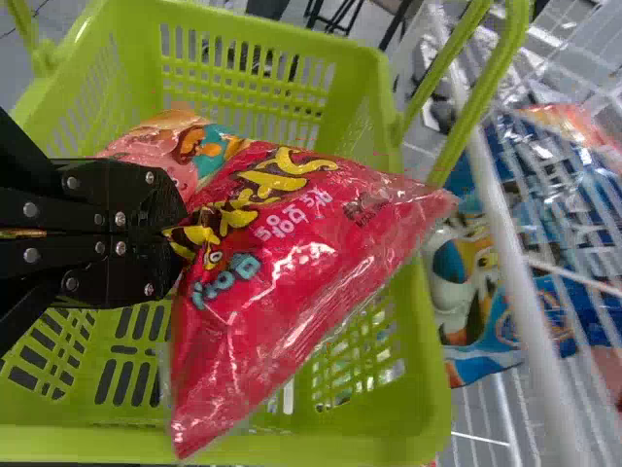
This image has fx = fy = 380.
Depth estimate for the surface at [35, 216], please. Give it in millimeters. About 96 millimeters.
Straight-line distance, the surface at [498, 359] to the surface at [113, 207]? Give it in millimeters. About 367 millimeters.
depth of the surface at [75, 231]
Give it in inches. About 4.4 inches.
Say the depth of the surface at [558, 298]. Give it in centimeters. About 31.5 centimeters.
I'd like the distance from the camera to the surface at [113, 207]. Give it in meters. About 0.127 meters.
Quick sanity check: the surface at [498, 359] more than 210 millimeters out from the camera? Yes.
